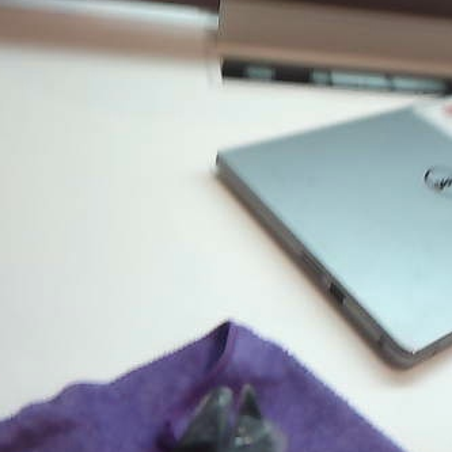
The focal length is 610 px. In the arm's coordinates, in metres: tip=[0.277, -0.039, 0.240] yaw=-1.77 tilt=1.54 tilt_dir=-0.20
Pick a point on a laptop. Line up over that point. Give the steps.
Laptop: pixel (444, 219)
Going straight down, the gripper lands: below the image
Offset right in the image: about 0.150 m
Offset up in the image: about 0.329 m
Image right, in the arm's axes = (cos(yaw), sin(yaw)) = (cos(-1.77), sin(-1.77)) = (-0.198, -0.980)
Image up, in the arm's axes = (-sin(yaw), cos(yaw)) = (0.980, -0.198)
Move = offset right * image right + offset up * image up = 0.150 * (-0.198, -0.980) + 0.329 * (0.980, -0.198) = (0.293, -0.212) m
Goal = tip + move = (0.277, -0.039) + (0.293, -0.212) = (0.570, -0.251) m
Length of the move = sqrt(0.293^2 + (-0.212)^2) = 0.362 m
Lined up before moving (within 0.02 m)? 0.362 >= 0.02, so no
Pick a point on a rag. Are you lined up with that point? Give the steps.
Rag: pixel (120, 437)
Going straight down, the gripper lands: below the image
Offset right in the image: about -0.047 m
Offset up in the image: about 0.123 m
Image right, in the arm's axes = (cos(yaw), sin(yaw)) = (cos(-1.77), sin(-1.77)) = (-0.198, -0.980)
Image up, in the arm's axes = (-sin(yaw), cos(yaw)) = (0.980, -0.198)
Move = offset right * image right + offset up * image up = -0.047 * (-0.198, -0.980) + 0.123 * (0.980, -0.198) = (0.130, 0.022) m
Goal = tip + move = (0.277, -0.039) + (0.130, 0.022) = (0.407, -0.017) m
Length of the move = sqrt(0.130^2 + 0.022^2) = 0.132 m
Lined up (within 0.02 m)? 0.132 >= 0.02, so no
